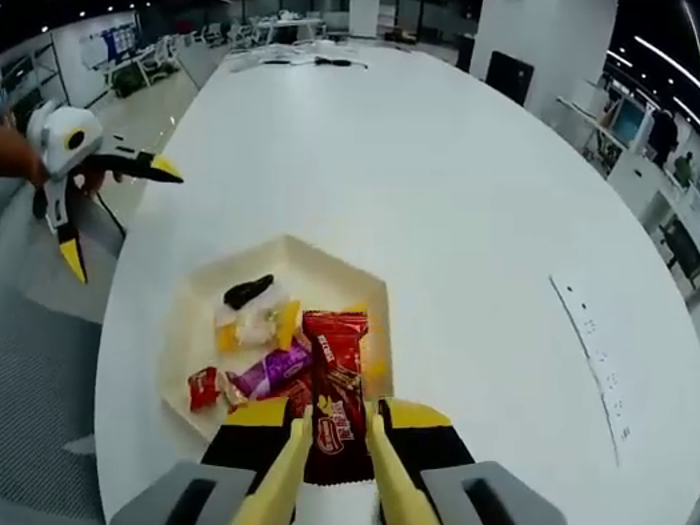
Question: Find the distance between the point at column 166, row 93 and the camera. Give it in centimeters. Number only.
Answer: 312

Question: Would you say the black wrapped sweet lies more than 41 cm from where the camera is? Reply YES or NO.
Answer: NO

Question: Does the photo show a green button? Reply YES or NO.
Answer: NO

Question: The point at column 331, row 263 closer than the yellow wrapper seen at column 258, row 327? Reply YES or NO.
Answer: NO

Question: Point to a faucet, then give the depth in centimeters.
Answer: not in view

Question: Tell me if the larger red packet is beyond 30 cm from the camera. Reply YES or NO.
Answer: NO

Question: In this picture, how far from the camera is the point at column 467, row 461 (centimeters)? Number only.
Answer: 6

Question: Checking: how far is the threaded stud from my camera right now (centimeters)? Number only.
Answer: not in this picture

